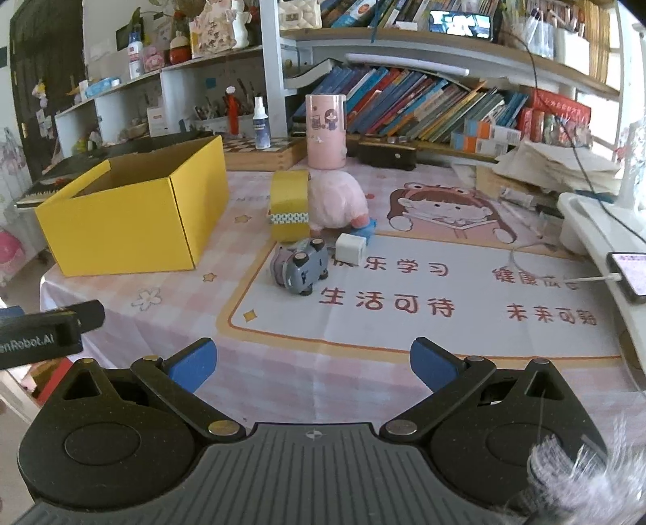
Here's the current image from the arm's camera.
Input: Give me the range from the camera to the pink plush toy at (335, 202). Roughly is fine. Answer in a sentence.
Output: The pink plush toy at (335, 202) sits about 329 mm away.
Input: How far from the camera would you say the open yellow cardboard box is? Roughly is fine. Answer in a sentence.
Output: The depth is 294 mm.
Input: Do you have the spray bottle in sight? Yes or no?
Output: Yes.
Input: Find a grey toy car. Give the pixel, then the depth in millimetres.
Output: (301, 269), 281 mm
